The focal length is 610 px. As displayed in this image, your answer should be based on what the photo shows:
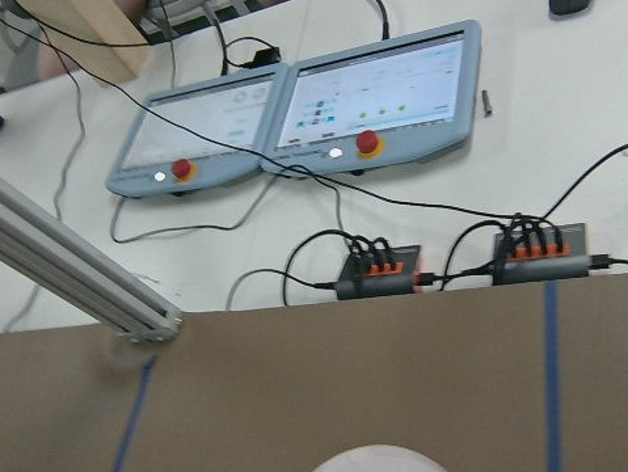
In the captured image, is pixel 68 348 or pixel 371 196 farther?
pixel 371 196

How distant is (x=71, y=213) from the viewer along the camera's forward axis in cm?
105.8

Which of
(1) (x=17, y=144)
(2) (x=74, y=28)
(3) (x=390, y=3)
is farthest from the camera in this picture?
(1) (x=17, y=144)

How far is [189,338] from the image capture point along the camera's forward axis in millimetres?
635

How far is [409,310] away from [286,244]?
0.955 feet

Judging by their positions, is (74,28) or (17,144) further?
(17,144)

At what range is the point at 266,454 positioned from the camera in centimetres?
52.3

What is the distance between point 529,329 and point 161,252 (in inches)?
22.72

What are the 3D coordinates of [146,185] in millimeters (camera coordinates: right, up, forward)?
(-257, 77, 953)

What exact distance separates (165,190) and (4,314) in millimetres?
328

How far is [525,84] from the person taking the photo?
0.762 m

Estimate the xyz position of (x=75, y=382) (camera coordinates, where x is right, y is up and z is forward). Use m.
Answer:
(-0.261, -0.160, 0.677)

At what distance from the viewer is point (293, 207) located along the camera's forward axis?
2.714ft

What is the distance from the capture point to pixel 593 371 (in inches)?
17.24

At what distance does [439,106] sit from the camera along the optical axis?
2.513 feet

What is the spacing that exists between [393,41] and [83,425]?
0.638 meters

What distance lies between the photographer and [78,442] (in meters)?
0.627

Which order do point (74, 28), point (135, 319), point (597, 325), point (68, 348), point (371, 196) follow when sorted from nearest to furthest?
point (597, 325)
point (135, 319)
point (68, 348)
point (371, 196)
point (74, 28)

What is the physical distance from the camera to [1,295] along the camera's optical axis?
1014 mm

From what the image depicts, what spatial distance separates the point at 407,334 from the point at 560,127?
347mm

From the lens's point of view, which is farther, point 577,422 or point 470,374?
point 470,374

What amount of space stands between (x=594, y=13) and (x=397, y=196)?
13.89 inches

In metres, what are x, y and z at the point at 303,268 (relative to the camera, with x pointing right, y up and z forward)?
(-0.013, -0.040, 0.757)
